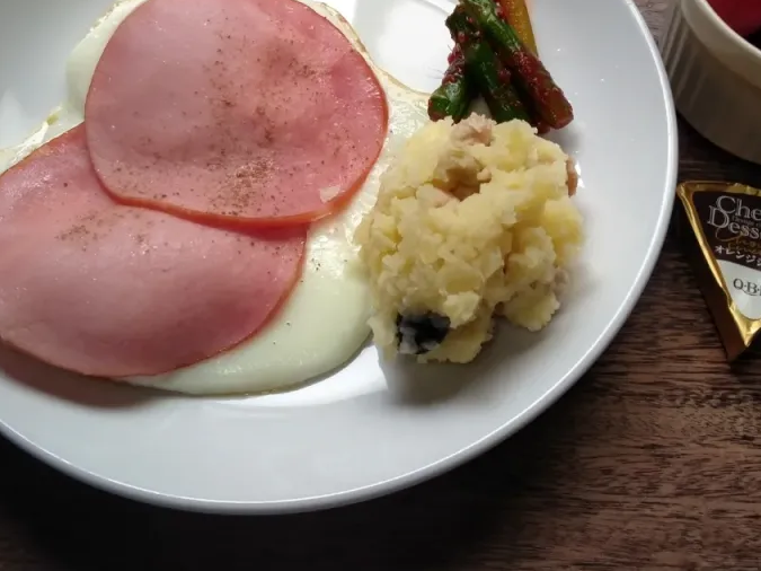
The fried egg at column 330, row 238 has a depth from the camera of 13 in.
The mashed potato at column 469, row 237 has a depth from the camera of 11 in.
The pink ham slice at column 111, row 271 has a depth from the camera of 12 in.
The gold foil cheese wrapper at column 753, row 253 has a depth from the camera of 13 in.
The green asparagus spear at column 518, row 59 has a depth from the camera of 14 in.
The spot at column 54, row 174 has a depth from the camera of 13 in.
